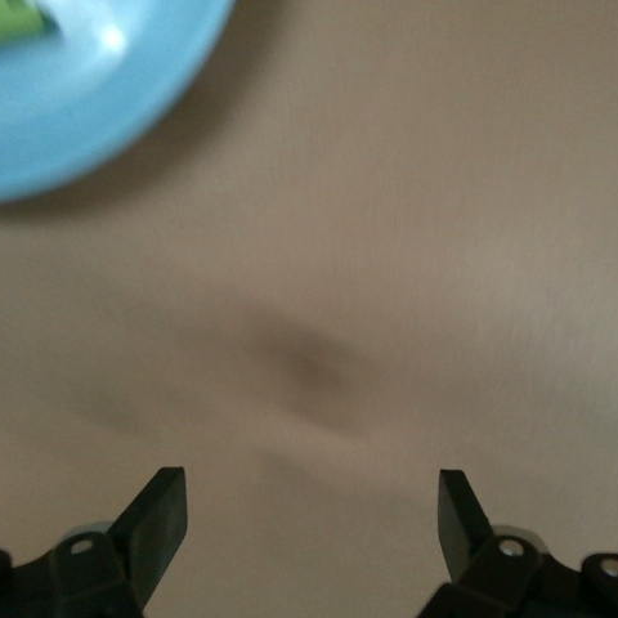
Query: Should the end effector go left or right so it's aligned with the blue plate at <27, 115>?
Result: left
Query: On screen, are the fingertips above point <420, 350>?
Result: no
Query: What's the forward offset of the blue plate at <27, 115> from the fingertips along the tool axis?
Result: 0.006m
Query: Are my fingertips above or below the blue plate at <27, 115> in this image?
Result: below
